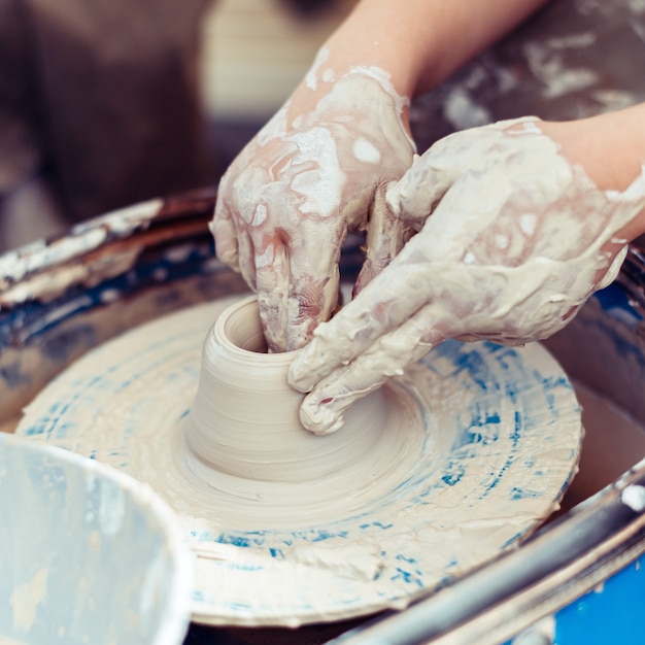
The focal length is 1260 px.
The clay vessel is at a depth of 65.1 centimetres.
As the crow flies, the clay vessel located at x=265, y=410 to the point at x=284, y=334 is 5.2 centimetres.
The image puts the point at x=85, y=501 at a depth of 53.8 centimetres.
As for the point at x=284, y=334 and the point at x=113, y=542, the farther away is the point at x=284, y=334.
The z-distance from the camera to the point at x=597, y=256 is 60.9 centimetres.
